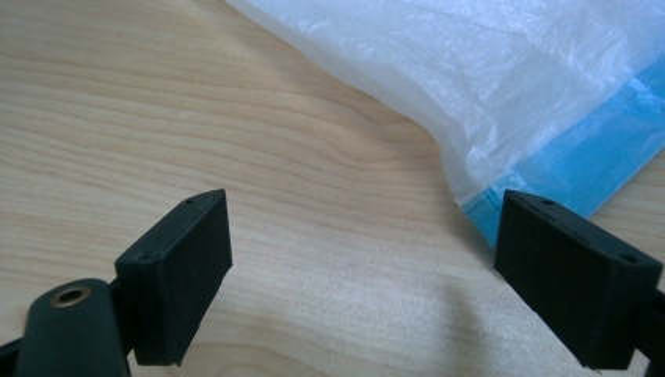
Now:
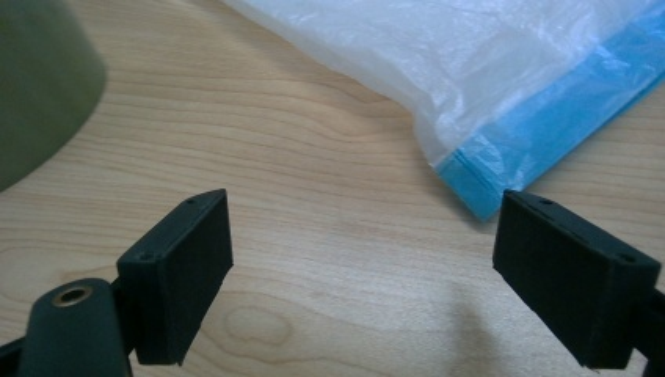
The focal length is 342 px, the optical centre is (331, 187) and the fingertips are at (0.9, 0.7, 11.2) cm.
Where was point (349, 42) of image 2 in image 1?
[368, 56]
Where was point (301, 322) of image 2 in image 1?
out of view
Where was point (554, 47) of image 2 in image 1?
[585, 77]
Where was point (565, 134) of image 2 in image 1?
[605, 176]
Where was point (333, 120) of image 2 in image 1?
[343, 142]
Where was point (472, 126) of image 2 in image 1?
[507, 162]
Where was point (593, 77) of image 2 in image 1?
[628, 113]
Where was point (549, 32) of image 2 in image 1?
[580, 59]
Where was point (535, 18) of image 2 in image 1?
[565, 42]
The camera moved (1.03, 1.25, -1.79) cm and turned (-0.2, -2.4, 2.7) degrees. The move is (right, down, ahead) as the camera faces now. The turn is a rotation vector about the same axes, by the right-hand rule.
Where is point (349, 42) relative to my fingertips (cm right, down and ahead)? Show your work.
Match in image 1: (368, 56)
Lens distortion: small
Without the rotation = (368, 56) rotated by (0.2, 2.4, -2.7) degrees = (376, 52)
Disparity in x = 376 − 349 = 27 px
Pixels from centre = 376 − 331 = 45 px
Depth = (focal length × move right − pixels from centre × move ahead) ÷ disparity = (342 × 1.03 − 45 × (-1.79)) ÷ 27 = (352.26 − (-80.55)) ÷ 27 = 432.81 ÷ 27 = 16.0 cm
Right of the camera = (x − centre x) × depth ÷ focal length = (349 − 331) × 16.0 ÷ 342 = 0.8 cm
Down from the camera = (y − centre y) × depth ÷ focal length = (42 − 187) × 16.0 ÷ 342 = -6.8 cm
From the fingertips = (right, down, depth) − fingertips = (0.8, -6.8, 16.0) − (0.9, 0.7, 11.2) = (-0.1, -7.5, 4.8) cm
Between the fingers? no
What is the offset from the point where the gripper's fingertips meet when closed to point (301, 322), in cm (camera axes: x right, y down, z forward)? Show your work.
Match in image 1: out of view, so can't triangulate
Depth by eye ≈ 12.1 cm
Right of the camera = (x − centre x) × depth ÷ focal length = (301 − 331) × 12.1 ÷ 342 = -1.1 cm
Down from the camera = (y − centre y) × depth ÷ focal length = (322 − 187) × 12.1 ÷ 342 = 4.8 cm
From the fingertips = (right, down, depth) − fingertips = (-1.1, 4.8, 12.1) − (0.9, 0.7, 11.2) = (-2.0, 4.1, 0.9) cm
Between the fingers? no
